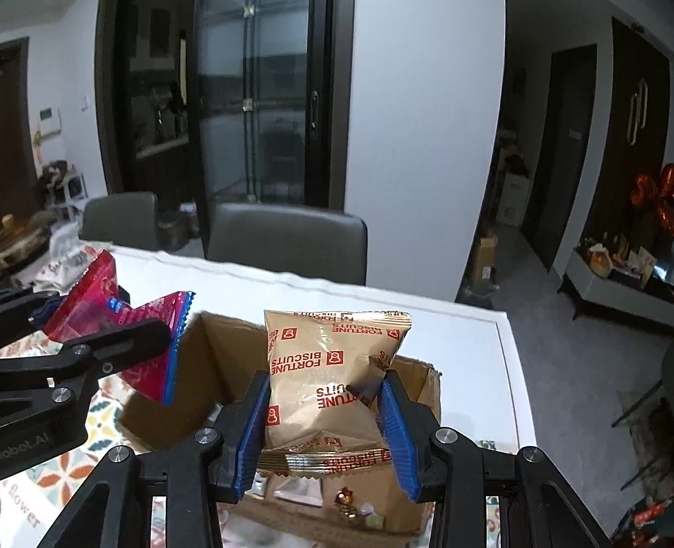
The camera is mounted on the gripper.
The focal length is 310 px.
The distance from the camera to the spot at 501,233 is 283.5 centimetres.
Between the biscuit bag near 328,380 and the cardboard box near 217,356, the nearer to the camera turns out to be the biscuit bag.
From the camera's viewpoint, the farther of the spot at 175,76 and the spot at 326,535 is the spot at 175,76.
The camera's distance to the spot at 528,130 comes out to 268.6 centimetres.
